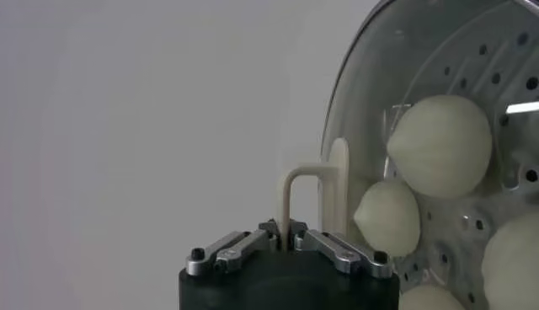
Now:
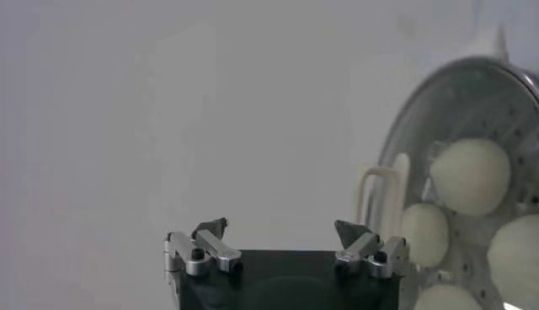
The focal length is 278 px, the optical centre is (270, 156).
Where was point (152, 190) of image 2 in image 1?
[62, 226]
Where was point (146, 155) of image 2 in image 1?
[40, 185]
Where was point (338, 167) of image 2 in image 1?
[280, 145]
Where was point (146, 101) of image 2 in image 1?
[16, 117]
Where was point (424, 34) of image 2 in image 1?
out of view
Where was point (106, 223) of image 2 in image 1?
[13, 280]
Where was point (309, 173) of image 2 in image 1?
[248, 161]
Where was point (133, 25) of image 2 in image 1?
out of view
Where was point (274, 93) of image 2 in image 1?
[182, 73]
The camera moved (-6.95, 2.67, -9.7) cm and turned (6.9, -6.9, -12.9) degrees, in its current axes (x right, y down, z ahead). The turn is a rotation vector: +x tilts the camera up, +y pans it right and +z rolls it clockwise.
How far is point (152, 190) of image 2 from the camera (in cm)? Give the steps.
Same point in image 1: (62, 226)
Lens distortion: small
With the camera's turn undone = (62, 226) rotated by (-6.9, 6.9, 12.9) degrees = (92, 213)
Parallax in x = 92 - 152 = -60 px
Pixels from centre = 92 - 270 = -178 px
Depth = (focal length * move right - pixels from centre * move ahead) / parallax = (278 * (-6.95) - (-178) * (-9.7)) / (-60) = (-1932.1 - 1726.6) / (-60) = -3658.7 / (-60) = 61.0 cm
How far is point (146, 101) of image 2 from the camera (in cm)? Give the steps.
Same point in image 1: (16, 117)
Lens distortion: small
With the camera's turn undone = (16, 117) rotated by (-6.9, 6.9, 12.9) degrees = (85, 106)
Parallax in x = 85 - 146 = -61 px
Pixels from centre = 85 - 270 = -185 px
Depth = (focal length * move right - pixels from centre * move ahead) / parallax = (278 * (-6.95) - (-185) * (-9.7)) / (-61) = (-1932.1 - 1794.5) / (-61) = -3726.6 / (-61) = 61.1 cm
